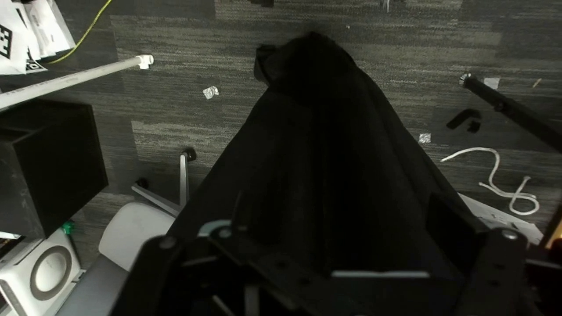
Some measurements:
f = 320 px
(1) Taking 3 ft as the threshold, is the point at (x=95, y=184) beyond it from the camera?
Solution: yes
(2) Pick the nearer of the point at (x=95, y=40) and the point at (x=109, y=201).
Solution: That would be the point at (x=95, y=40).
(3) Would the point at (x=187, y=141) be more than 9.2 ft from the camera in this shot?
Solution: no
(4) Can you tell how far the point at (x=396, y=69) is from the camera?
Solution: Approximately 4.7 ft.
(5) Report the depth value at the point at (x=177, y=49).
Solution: I'd estimate 5.0 ft.
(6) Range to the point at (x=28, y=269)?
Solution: I'd say 6.2 ft.
